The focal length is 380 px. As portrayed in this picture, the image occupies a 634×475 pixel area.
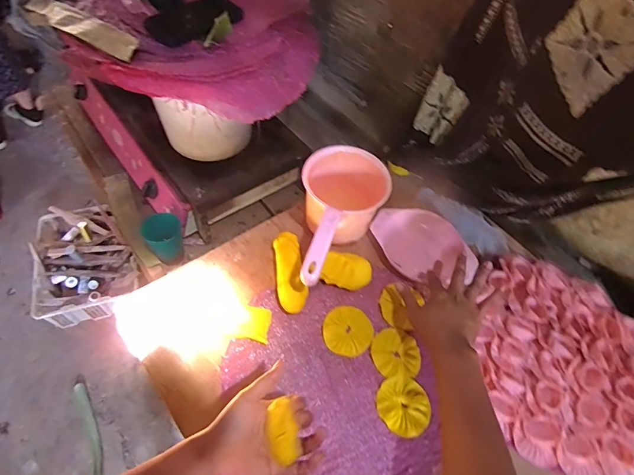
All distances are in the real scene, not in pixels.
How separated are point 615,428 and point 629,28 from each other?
536mm

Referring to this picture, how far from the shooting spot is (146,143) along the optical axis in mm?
928

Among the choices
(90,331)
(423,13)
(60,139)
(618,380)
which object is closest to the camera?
(618,380)

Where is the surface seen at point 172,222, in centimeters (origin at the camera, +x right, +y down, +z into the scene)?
(-30.2, -3.1, 79.5)

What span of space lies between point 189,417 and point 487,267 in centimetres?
48.2

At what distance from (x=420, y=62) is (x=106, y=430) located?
1533 millimetres

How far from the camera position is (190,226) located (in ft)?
3.006

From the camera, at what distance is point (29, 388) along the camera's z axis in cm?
141.0

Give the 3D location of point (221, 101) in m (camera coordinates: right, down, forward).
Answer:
(-0.148, -0.211, 0.592)

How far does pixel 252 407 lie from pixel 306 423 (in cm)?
6.1

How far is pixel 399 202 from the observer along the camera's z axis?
0.755 meters

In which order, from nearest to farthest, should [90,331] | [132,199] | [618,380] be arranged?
[618,380]
[132,199]
[90,331]

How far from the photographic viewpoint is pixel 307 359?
22.43 inches

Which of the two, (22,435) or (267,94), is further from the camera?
(22,435)

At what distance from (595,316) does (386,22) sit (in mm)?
781

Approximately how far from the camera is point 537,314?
2.090ft

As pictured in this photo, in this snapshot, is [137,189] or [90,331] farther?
[90,331]

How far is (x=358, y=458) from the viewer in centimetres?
50.9

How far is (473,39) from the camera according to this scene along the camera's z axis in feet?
2.048

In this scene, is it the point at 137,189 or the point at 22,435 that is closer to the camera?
the point at 137,189

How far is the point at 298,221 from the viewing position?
0.713m

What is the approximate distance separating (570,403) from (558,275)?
0.224 m

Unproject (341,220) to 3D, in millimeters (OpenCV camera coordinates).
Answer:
(38, -27, 586)
